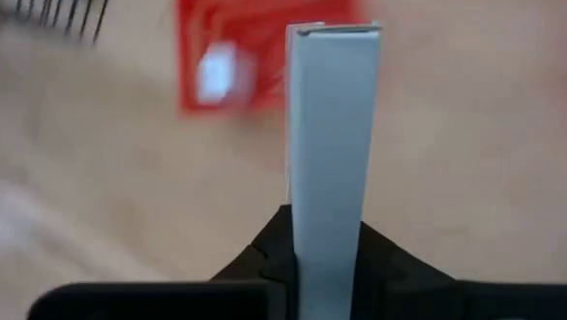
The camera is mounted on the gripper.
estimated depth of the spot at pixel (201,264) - 32.2 centimeters.
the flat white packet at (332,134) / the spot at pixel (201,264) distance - 29.8 centimeters.
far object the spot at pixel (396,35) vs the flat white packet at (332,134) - The spot at pixel (396,35).
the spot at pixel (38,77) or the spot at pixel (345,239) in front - The spot at pixel (345,239).
